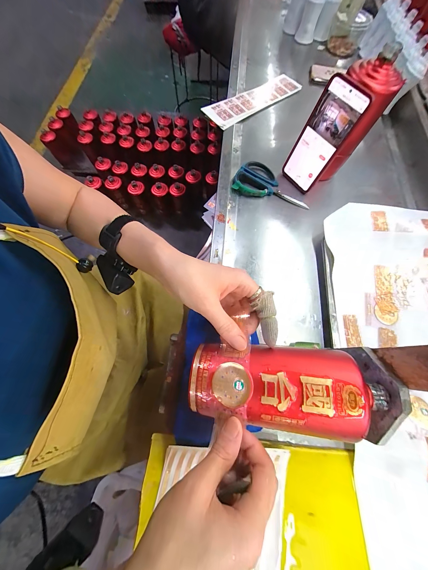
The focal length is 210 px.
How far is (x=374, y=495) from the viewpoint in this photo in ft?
0.908

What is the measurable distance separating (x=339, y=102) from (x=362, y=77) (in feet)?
0.148

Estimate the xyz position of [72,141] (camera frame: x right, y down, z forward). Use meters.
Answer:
(-0.849, -0.863, 1.235)

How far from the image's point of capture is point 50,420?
0.139 metres

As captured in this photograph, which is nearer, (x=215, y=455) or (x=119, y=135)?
(x=215, y=455)

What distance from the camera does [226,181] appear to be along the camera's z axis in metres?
0.441

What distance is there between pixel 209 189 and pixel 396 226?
3.166ft

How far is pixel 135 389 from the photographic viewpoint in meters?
0.380

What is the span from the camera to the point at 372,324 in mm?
349

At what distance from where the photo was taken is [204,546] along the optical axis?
13.5 centimetres

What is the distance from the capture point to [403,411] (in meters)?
0.194

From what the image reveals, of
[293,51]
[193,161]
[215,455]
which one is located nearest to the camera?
[215,455]

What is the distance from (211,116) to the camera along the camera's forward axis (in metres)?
0.499

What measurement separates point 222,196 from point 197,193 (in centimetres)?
87.3

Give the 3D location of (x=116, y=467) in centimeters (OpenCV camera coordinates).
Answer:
(-16.1, 30.2, 34.0)

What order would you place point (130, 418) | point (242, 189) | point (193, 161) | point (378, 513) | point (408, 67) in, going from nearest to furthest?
point (378, 513), point (130, 418), point (242, 189), point (408, 67), point (193, 161)

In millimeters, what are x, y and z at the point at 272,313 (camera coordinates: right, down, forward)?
(65, 32, 230)

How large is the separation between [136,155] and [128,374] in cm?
127.7

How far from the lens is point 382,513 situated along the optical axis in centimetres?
26.9

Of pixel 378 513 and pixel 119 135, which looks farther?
pixel 119 135

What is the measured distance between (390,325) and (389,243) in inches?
6.04

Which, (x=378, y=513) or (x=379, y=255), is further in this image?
(x=379, y=255)

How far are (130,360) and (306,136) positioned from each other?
1.675ft
